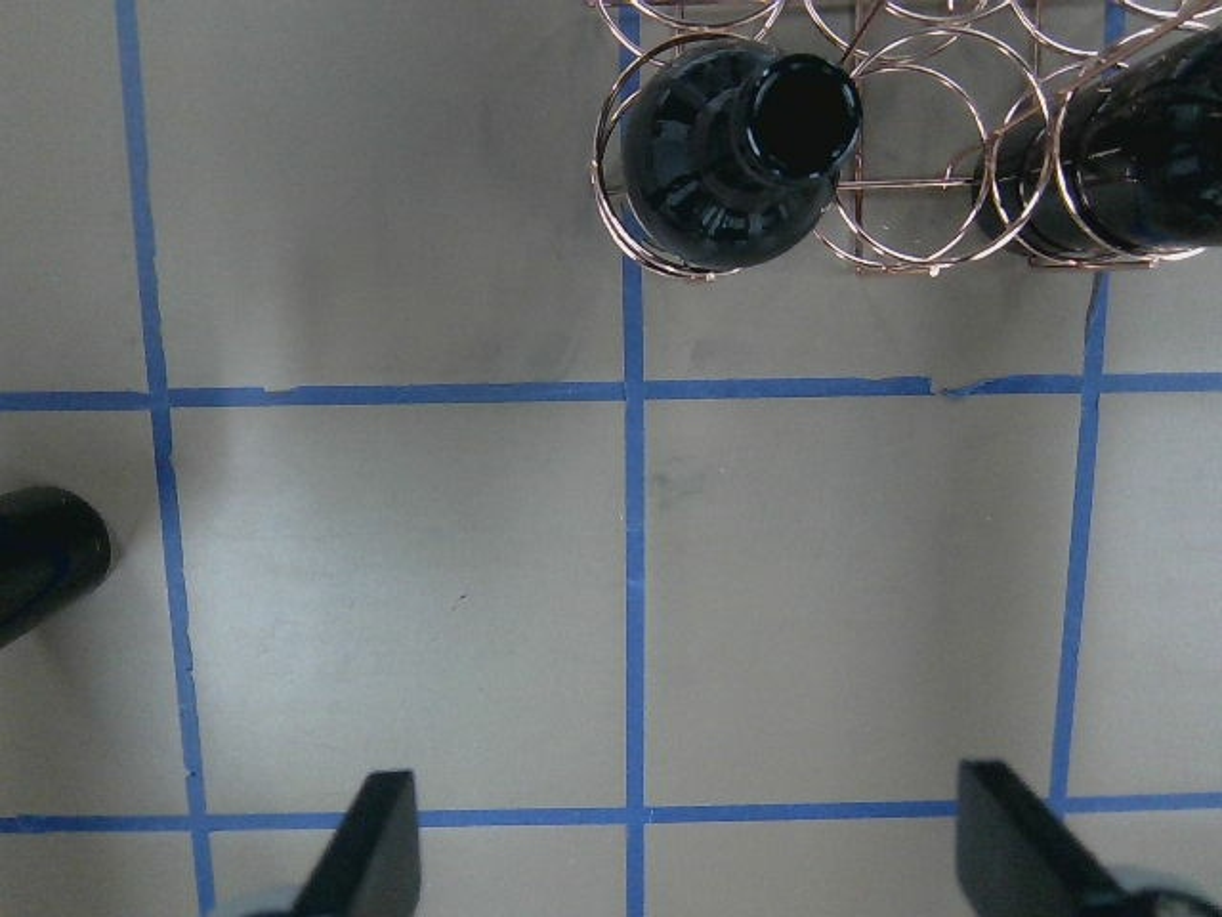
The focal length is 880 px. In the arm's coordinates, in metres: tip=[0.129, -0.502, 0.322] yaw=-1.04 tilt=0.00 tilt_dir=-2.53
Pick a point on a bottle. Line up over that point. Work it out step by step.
Bottle: pixel (739, 132)
Going straight down, the gripper lands at: (639, 512)
Offset right in the image ≈ 0.017 m
Offset up in the image ≈ 0.128 m
Image right, in the arm's axes = (cos(yaw), sin(yaw)) = (cos(-1.04), sin(-1.04)) = (0.506, -0.862)
Image up, in the arm's axes = (-sin(yaw), cos(yaw)) = (0.862, 0.506)
Move = offset right × image right + offset up × image up = 0.017 × (0.506, -0.862) + 0.128 × (0.862, 0.506) = (0.119, 0.050) m
New position = tip + move = (0.129, -0.502) + (0.119, 0.050) = (0.248, -0.452) m
Distance to move = √(0.119² + 0.050²) = 0.129 m
Lined up to begin with (within 0.02 m)? 0.129 ≥ 0.02, so no
